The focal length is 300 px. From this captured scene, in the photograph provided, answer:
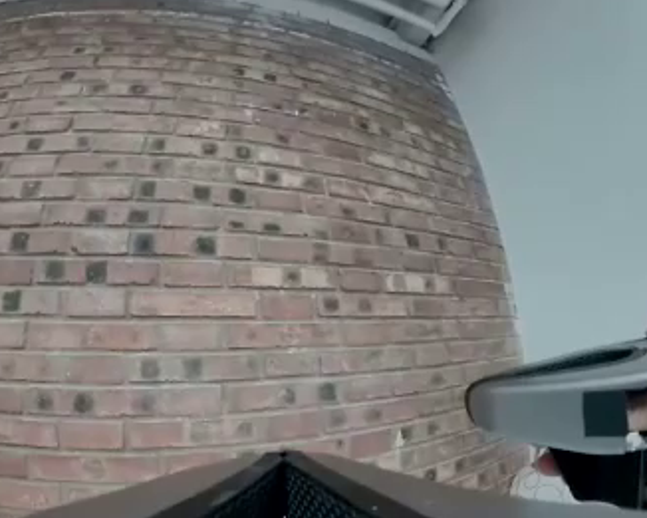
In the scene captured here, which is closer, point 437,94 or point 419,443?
point 419,443

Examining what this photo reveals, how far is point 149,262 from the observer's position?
0.49 metres

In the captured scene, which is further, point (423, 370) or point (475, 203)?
point (475, 203)

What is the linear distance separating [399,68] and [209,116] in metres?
0.84

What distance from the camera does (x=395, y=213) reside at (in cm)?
79.5

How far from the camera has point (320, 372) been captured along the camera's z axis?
21.88 inches

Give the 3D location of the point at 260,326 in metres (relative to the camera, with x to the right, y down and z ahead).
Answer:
(-0.116, 0.125, 0.539)

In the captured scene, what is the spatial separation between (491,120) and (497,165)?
18.6 centimetres

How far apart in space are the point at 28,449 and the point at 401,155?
112.4 centimetres

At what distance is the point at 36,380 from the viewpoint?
0.34 m

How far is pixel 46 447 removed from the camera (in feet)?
0.99

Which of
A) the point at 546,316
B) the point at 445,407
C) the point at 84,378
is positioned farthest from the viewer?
the point at 546,316

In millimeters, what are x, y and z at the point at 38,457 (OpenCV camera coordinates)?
(-465, 311, 289)

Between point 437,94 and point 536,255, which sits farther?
point 437,94

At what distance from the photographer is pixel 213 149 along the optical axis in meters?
0.64

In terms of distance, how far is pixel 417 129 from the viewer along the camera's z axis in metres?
0.99

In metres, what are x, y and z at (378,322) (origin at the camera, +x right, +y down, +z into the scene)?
(0.123, 0.138, 0.653)

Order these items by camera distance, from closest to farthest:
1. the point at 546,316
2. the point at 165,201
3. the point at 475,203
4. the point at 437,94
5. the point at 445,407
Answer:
the point at 165,201 < the point at 445,407 < the point at 546,316 < the point at 475,203 < the point at 437,94

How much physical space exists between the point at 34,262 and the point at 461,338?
0.97 meters

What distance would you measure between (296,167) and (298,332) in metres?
0.39

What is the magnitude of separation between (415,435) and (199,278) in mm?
577

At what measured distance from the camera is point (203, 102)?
677 mm

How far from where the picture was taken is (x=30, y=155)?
18.00 inches
